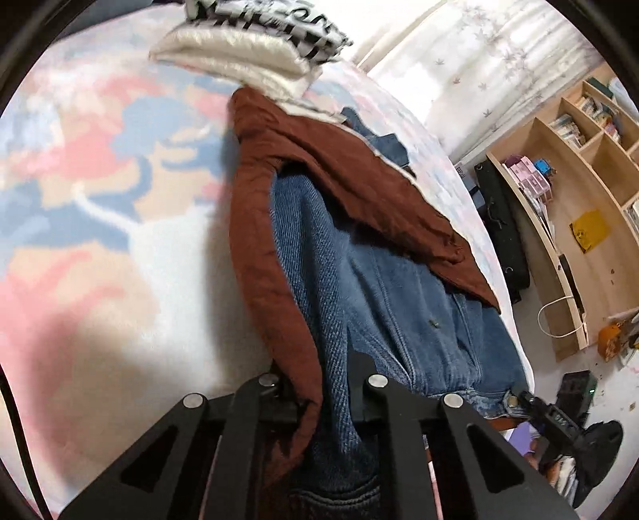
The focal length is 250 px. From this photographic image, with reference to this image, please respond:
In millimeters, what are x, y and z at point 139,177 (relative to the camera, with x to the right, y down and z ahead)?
(-138, -72, 141)

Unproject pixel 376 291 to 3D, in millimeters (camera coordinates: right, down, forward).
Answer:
(51, 18, 217)

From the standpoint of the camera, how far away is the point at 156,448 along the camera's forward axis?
0.044m

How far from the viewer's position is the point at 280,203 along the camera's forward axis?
163mm

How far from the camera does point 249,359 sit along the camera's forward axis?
0.464ft

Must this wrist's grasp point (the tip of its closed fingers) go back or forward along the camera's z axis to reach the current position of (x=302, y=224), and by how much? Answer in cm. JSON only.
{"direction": "forward", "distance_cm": 3.0}

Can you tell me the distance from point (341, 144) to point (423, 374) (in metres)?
0.271

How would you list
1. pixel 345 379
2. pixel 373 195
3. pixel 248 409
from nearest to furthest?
pixel 248 409, pixel 345 379, pixel 373 195

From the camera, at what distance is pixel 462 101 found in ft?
3.191

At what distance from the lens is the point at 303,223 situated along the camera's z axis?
0.161 m

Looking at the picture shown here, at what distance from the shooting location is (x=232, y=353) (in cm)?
13.7

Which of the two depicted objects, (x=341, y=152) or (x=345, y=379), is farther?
(x=341, y=152)

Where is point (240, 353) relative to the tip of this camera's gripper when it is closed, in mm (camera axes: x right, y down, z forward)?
(-48, 15, 9)

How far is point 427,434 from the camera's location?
0.066m

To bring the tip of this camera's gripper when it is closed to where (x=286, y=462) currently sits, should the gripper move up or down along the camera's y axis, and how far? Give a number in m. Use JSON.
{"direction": "down", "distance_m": 0.039}

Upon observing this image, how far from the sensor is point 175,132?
180mm

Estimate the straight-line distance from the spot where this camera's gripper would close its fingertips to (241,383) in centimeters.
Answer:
5.6

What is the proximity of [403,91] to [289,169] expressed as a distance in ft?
4.743

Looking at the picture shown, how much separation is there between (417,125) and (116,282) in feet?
4.150

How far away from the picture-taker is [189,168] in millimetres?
175

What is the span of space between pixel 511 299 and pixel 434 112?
117.1 cm

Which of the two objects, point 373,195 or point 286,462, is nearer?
point 286,462

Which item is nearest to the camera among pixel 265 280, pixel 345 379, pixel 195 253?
pixel 345 379

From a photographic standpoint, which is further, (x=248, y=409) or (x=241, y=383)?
(x=241, y=383)

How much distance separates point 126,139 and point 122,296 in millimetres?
146

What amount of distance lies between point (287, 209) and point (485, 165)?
148.5 cm

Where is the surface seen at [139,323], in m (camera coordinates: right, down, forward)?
(-0.099, 0.028, 0.108)
